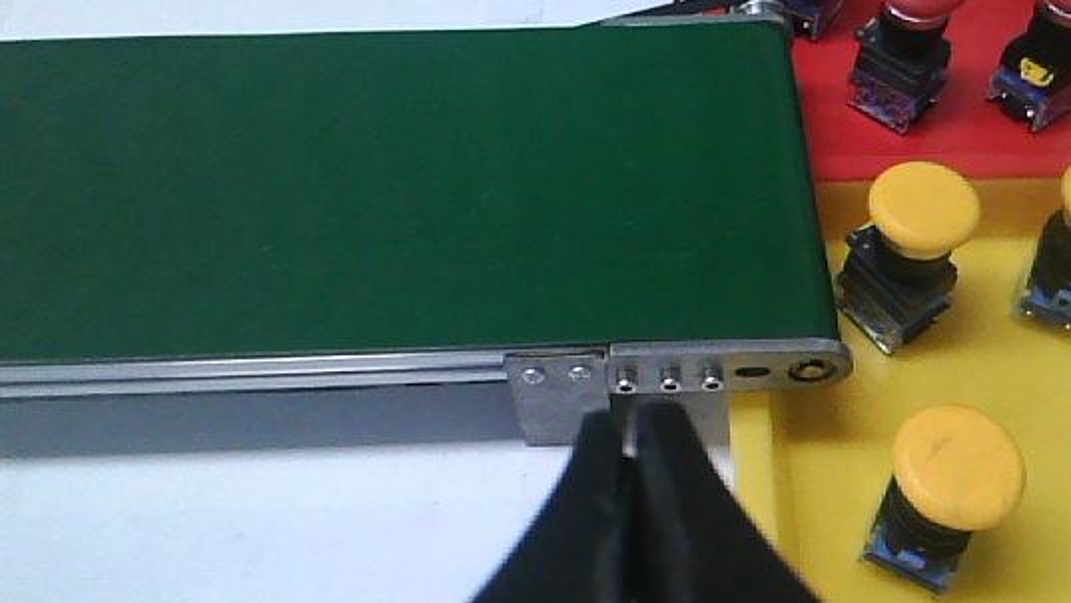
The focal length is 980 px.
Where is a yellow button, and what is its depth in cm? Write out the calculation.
Location: (960, 464)
Edges: (916, 508), (1000, 425)
Span in pixels = √((1000 - 916)² + (508 - 425)²) = 118 px
True span ≈ 3.6 cm
Depth = focal length × true span / span in pixels = 980 × 3.6 / 118 = 29.9 cm
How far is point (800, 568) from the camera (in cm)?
34.2
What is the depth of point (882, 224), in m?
0.339
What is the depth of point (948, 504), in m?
0.280
